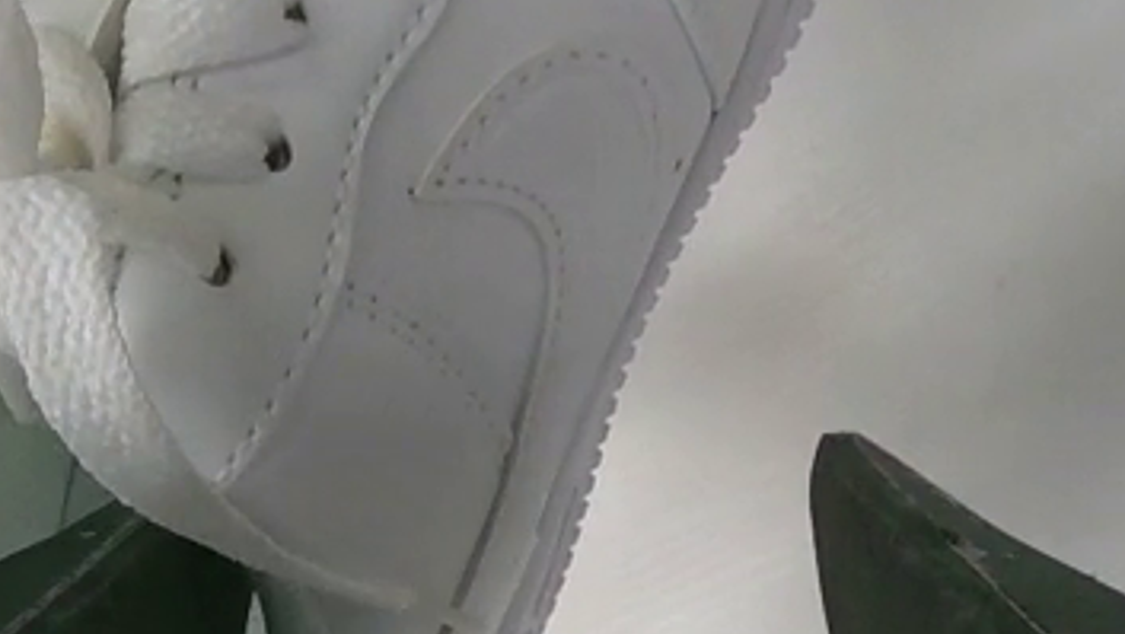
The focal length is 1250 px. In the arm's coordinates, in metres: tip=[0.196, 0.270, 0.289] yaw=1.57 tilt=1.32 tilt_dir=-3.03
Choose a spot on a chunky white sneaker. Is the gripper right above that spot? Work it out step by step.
Chunky white sneaker: at (307, 183)
Where the gripper would land: (535, 456)
Gap right in the picture ≈ -0.002 m
Gap up in the picture ≈ 0.013 m
Picture right, in the arm's axes = (cos(yaw), sin(yaw)) = (cos(1.57), sin(1.57)) = (0.001, 1.000)
Picture up, in the arm's axes = (-sin(yaw), cos(yaw)) = (-1.000, 0.001)
Move = gap right × picture right + gap up × picture up = -0.002 × (0.001, 1.000) + 0.013 × (-1.000, 0.001) = (-0.013, -0.002) m
New position = tip + move = (0.196, 0.270) + (-0.013, -0.002) = (0.183, 0.268) m
Distance to move = √((-0.013)² + (-0.002)²) = 0.013 m
Lined up (within 0.02 m)? 0.013 < 0.02, so yes
